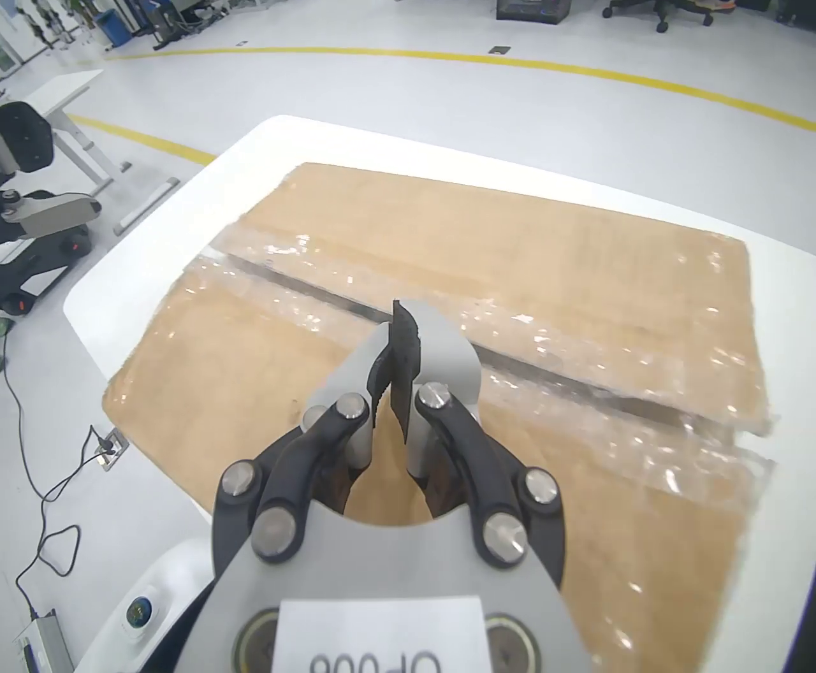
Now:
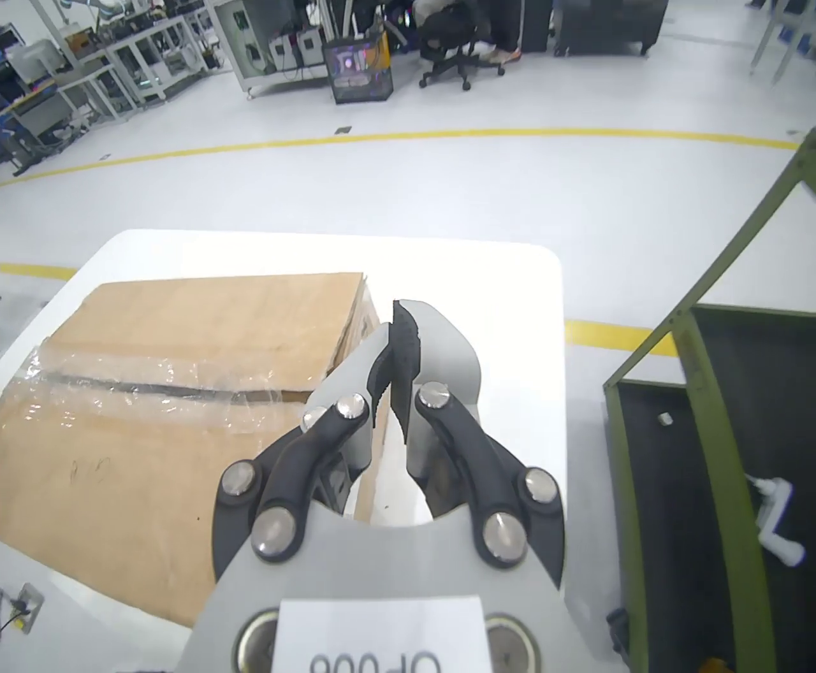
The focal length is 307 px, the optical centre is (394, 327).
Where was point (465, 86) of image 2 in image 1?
[660, 28]
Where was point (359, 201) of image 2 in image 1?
[503, 137]
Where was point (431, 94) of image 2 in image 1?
[615, 27]
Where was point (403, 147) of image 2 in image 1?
[567, 83]
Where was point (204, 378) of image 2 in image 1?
[498, 342]
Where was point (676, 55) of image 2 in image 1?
out of view
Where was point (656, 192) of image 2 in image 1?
out of view
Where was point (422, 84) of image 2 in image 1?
[606, 13]
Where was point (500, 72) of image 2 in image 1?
[706, 21]
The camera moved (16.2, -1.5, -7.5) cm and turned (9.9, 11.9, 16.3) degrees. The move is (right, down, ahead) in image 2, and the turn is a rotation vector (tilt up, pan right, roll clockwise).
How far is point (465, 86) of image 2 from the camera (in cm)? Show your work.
In image 1: (660, 28)
Lens distortion: too large to triangulate
Estimated depth ≈ 223.8 cm
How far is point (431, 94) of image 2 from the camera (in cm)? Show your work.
In image 1: (615, 27)
Lens distortion: too large to triangulate
Estimated depth ≈ 233.0 cm
